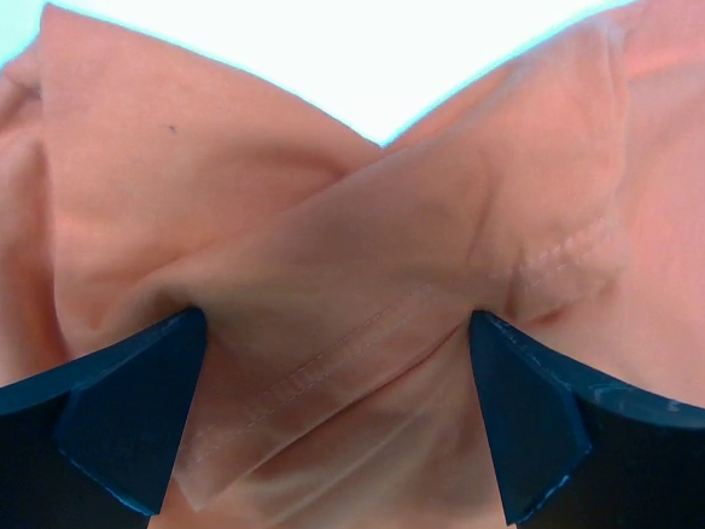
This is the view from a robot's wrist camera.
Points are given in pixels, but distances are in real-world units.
> Calculate the distance from the spot at pixel column 155, row 511 to the spot at pixel column 149, row 486. Reply in plain English.
The distance of the spot at pixel column 155, row 511 from the spot at pixel column 149, row 486 is about 0.009 meters.
> At what distance from the camera does the spot at pixel column 576, row 323 appear? Reply in plain English.
The range from the camera to the spot at pixel column 576, row 323 is 0.148 meters.
> Estimate the distance that separates the spot at pixel column 271, row 24 and the spot at pixel column 648, row 503. Reply in plain English.
Straight-line distance, the spot at pixel column 271, row 24 to the spot at pixel column 648, row 503: 0.142 meters.
> From this vantage point, how far off is the spot at pixel column 648, row 503? Reply in plain English.
In this image, the depth of the spot at pixel column 648, row 503 is roughly 0.061 meters.
> Checking: how far is the spot at pixel column 607, row 99 from my camera right now? Reply in plain English.
The estimated depth of the spot at pixel column 607, row 99 from the camera is 0.138 meters.
> In this image, which is closer: the spot at pixel column 447, row 366 or the spot at pixel column 155, row 511? Reply in plain English.
Between the spot at pixel column 447, row 366 and the spot at pixel column 155, row 511, the lens is nearest to the spot at pixel column 155, row 511.
